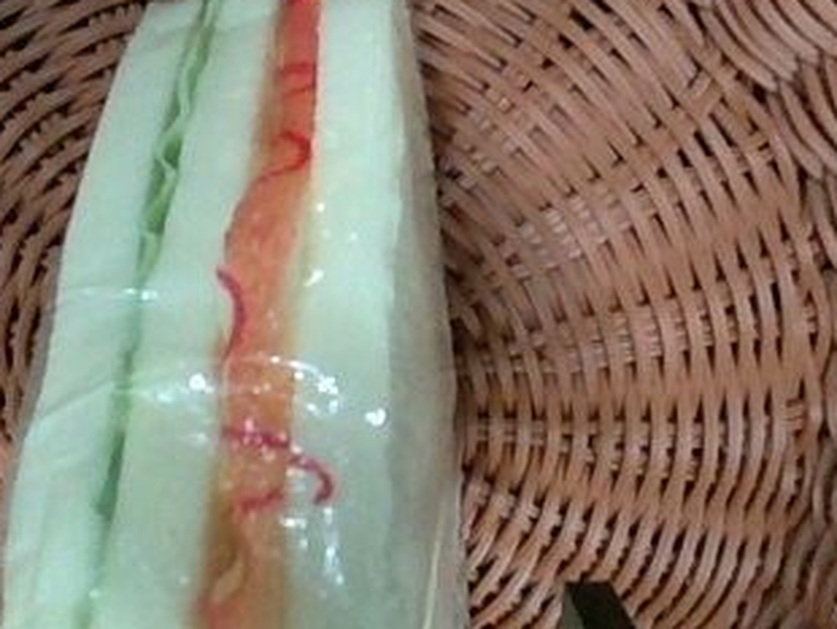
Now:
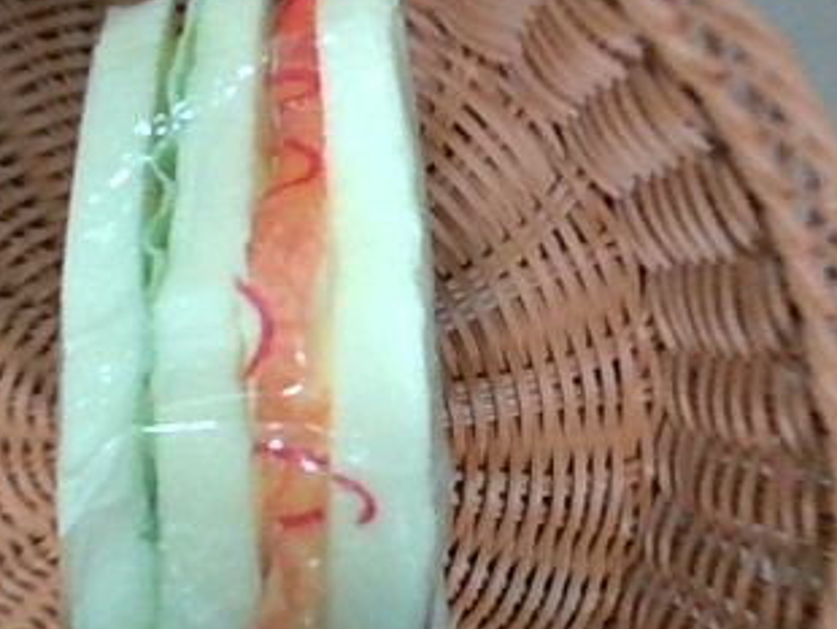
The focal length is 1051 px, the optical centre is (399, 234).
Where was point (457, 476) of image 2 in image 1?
[590, 428]
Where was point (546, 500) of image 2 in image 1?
[696, 453]
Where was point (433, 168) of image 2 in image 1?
[549, 69]
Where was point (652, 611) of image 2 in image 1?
[824, 578]
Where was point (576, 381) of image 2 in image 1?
[728, 312]
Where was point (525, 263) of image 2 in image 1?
[662, 173]
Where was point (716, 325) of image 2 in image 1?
out of view
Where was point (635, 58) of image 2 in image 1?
out of view
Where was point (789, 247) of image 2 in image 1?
out of view
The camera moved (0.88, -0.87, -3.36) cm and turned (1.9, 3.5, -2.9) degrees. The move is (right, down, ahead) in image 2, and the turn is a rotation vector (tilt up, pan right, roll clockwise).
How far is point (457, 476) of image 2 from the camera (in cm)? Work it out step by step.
Same point in image 1: (590, 428)
Lens distortion: small
With the camera's turn undone = (590, 428) rotated by (-1.9, -3.5, 2.9) degrees = (515, 470)
Shift in x = 515 - 457 = 58 px
Pixels from centre = 515 - 399 = 116 px
Depth = (focal length * move right - pixels from centre * move ahead) / shift = (1051 * 0.88 - 116 * (-3.36)) / 58 = (924.88 - (-389.76)) / 58 = 1314.64 / 58 = 22.7 cm
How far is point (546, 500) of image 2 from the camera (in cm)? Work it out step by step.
Same point in image 1: (696, 453)
Lens distortion: small
With the camera's turn undone = (696, 453) rotated by (-1.9, -3.5, 2.9) degrees = (618, 499)
Shift in x = 618 - 546 = 72 px
Pixels from centre = 618 - 399 = 219 px
Depth = (focal length * move right - pixels from centre * move ahead) / shift = (1051 * 0.88 - 219 * (-3.36)) / 72 = (924.88 - (-735.84)) / 72 = 1660.72 / 72 = 23.1 cm
